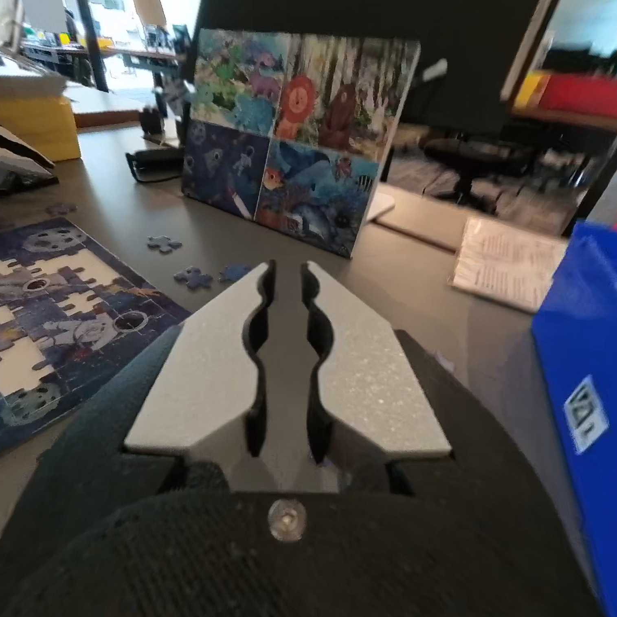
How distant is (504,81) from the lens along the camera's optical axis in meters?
0.32

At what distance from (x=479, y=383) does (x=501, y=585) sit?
25.4 centimetres

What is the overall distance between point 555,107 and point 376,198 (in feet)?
4.10

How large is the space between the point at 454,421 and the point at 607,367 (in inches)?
7.83

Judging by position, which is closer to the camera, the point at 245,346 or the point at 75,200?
the point at 245,346

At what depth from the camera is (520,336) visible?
0.33 m

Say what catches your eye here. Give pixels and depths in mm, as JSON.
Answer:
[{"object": "board", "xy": [26, 308], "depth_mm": 278}]

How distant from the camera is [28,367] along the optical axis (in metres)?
0.23

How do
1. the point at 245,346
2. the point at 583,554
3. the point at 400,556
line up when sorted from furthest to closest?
the point at 583,554 > the point at 245,346 > the point at 400,556

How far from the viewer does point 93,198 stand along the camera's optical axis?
0.46 metres

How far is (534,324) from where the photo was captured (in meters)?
0.33

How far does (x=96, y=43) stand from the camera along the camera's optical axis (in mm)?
1340

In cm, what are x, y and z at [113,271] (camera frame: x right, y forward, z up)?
(-20.7, 33.3, 4.0)

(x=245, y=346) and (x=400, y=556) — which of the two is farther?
(x=245, y=346)

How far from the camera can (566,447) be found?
0.757ft

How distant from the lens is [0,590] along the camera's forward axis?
45mm

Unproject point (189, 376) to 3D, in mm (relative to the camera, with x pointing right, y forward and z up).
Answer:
(-29, 78, -16)

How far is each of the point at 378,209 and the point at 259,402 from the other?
0.50 m
